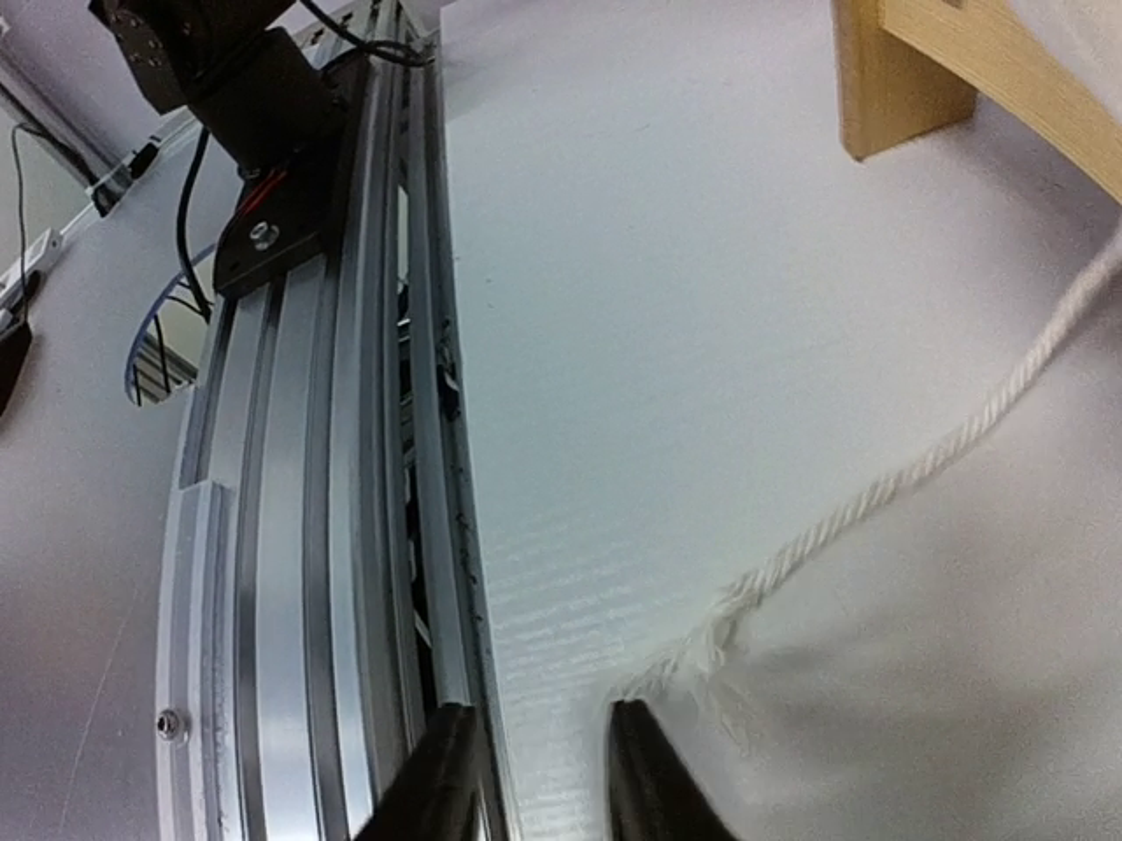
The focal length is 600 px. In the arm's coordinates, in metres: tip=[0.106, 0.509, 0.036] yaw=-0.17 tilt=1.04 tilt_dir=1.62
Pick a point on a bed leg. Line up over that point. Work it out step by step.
Bed leg: pixel (894, 90)
Spot straight below the gripper: (605, 731)
Offset right in the image ≈ 0.119 m
Offset up in the image ≈ 0.166 m
Image right, in the arm's axes = (cos(yaw), sin(yaw)) = (cos(-0.17), sin(-0.17)) = (0.986, -0.169)
Image up, in the arm's axes = (-sin(yaw), cos(yaw)) = (0.169, 0.986)
Move = offset right · image right + offset up · image up = 0.119 · (0.986, -0.169) + 0.166 · (0.169, 0.986) = (0.145, 0.144) m
Goal = tip + move = (0.106, 0.509) + (0.145, 0.144) = (0.251, 0.653) m
Length of the move = √(0.145² + 0.144²) = 0.204 m
Lined up before the move (within 0.02 m)? 0.204 ≥ 0.02, so no
